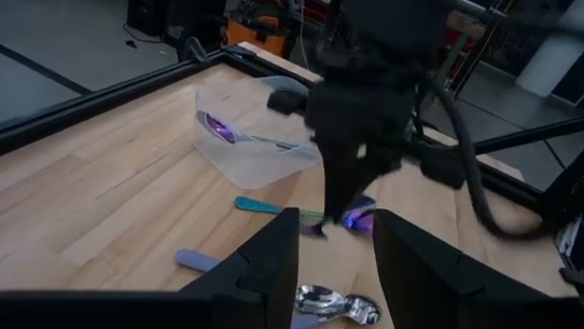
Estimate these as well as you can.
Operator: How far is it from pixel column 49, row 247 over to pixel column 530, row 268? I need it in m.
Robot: Approximately 0.617 m
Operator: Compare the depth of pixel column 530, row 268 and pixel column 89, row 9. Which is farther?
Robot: Pixel column 89, row 9
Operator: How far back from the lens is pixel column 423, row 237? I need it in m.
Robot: Approximately 0.081 m
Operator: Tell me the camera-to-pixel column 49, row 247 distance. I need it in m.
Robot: Approximately 0.307 m
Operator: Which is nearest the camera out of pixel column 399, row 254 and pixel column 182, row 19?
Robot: Pixel column 399, row 254
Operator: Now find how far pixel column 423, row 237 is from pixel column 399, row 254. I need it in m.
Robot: Approximately 0.007 m
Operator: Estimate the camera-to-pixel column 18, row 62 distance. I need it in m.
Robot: Approximately 1.944 m
